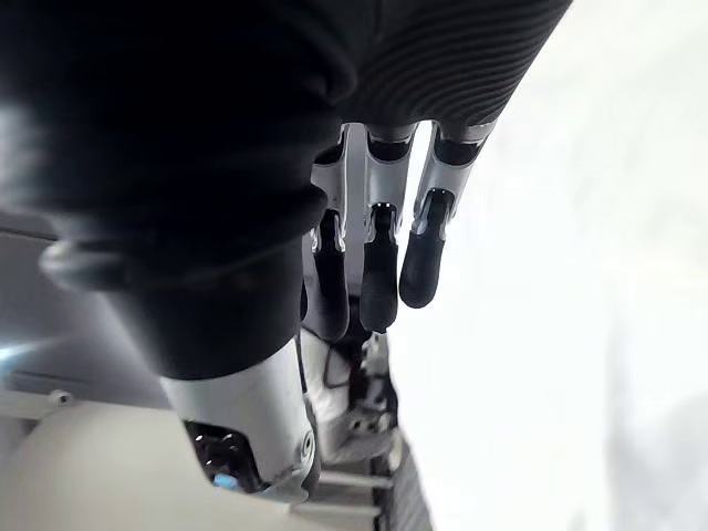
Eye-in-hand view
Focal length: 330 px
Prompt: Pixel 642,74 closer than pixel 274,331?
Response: No

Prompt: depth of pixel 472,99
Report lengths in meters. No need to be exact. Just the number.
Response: 0.08

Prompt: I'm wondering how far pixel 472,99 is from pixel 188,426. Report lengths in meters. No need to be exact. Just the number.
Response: 0.10

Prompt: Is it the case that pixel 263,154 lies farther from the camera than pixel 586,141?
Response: No

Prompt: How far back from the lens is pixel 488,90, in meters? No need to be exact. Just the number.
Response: 0.08

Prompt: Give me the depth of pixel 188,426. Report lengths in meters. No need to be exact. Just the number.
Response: 0.07

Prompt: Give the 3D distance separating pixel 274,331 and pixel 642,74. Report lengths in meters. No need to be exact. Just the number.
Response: 0.27

